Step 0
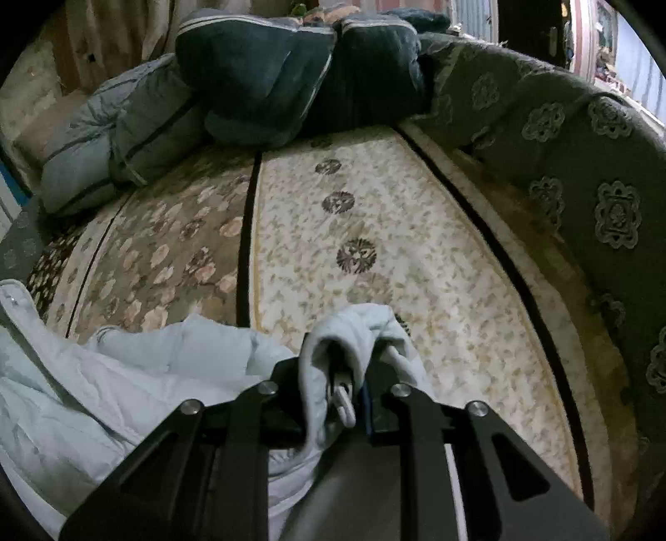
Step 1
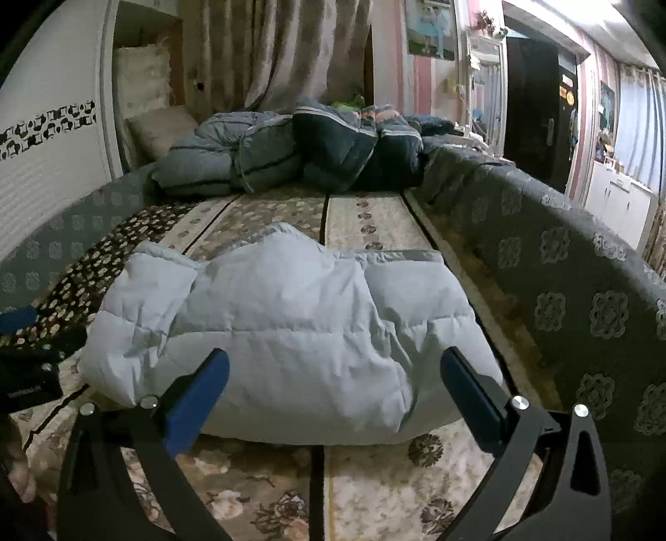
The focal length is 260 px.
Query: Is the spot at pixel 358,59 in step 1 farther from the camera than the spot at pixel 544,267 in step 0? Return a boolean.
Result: true
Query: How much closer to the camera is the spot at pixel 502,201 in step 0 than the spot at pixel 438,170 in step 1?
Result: 54.5cm
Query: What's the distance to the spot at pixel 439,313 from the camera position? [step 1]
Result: approx. 24.9cm
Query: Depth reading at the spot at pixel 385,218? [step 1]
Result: approx. 79.9cm
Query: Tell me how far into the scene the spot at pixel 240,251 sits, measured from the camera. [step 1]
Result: approx. 31.1cm
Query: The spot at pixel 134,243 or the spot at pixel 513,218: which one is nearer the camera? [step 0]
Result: the spot at pixel 513,218
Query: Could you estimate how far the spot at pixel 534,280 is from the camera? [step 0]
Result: approx. 21.8cm
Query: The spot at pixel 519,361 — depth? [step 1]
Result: approx. 32.3cm
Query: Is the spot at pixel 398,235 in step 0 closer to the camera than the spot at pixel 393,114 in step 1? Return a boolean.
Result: true
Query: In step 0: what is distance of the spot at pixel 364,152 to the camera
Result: approx. 42.5cm
